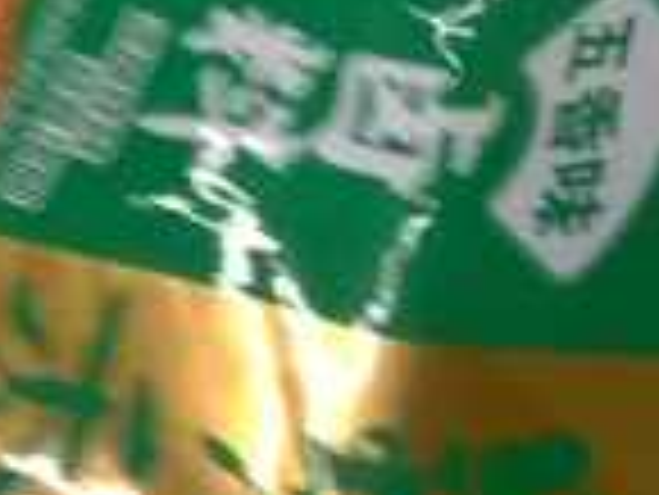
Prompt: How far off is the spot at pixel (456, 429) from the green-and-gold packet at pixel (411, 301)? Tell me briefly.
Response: Estimated: 1.7 centimetres.

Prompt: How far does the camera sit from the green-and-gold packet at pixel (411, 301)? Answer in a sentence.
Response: I'd estimate 12.6 centimetres.

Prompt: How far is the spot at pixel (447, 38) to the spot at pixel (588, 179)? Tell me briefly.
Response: Somewhere around 3.1 centimetres.

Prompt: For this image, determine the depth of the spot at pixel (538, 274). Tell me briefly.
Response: About 12.2 centimetres from the camera.

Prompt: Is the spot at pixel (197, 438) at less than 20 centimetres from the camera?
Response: yes

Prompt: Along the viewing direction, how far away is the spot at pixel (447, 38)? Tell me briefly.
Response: Somewhere near 14.1 centimetres.

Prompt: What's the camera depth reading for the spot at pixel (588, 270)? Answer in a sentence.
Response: I'd say 12.0 centimetres.

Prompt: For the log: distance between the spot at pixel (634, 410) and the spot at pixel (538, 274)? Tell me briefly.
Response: Just about 2.0 centimetres.

